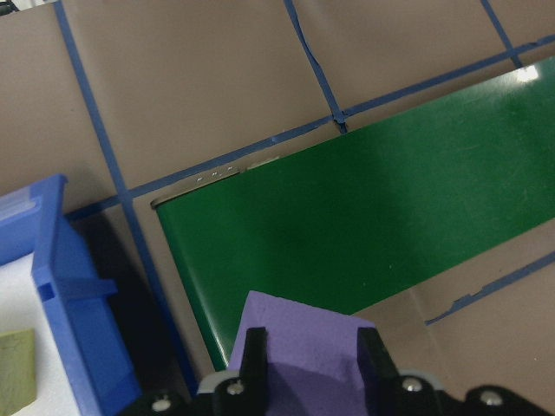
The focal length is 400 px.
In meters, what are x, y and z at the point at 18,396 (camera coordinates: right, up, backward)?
(-0.214, -0.154, -0.325)

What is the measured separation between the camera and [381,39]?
17.70 inches

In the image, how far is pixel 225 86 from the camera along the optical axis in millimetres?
419

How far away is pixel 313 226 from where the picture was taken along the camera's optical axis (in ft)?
1.102

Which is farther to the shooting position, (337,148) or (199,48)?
(199,48)

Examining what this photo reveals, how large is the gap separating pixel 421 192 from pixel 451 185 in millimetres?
31

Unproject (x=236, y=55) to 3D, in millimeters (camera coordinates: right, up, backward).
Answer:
(-48, 162, -427)

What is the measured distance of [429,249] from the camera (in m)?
0.350

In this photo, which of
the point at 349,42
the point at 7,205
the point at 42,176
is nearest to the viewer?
the point at 7,205

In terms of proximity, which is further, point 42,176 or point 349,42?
point 349,42

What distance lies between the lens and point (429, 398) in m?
0.105

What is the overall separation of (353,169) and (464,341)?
0.209 m

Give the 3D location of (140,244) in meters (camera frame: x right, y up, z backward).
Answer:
(-0.136, -0.035, -0.387)

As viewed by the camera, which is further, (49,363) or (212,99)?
(212,99)

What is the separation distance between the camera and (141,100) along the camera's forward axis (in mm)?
407

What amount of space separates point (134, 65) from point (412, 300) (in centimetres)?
36.8

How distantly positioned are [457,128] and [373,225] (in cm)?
12.8

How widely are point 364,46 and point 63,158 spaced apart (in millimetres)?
336

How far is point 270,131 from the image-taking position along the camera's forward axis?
41.6cm

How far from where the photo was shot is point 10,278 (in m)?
0.354

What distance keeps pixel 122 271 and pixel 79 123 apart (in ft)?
0.504

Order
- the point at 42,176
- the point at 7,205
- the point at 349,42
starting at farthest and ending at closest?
the point at 349,42 > the point at 42,176 > the point at 7,205

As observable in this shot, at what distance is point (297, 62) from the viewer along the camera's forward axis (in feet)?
1.420
